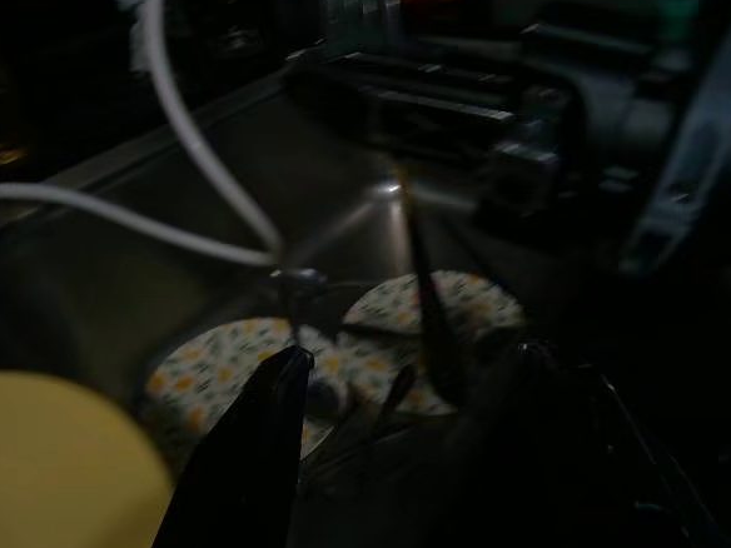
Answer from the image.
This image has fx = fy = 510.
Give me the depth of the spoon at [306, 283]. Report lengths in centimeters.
Around 55.7 centimeters
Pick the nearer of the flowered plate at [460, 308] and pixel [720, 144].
Pixel [720, 144]
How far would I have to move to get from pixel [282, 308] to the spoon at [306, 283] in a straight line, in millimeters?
Around 38 millimeters
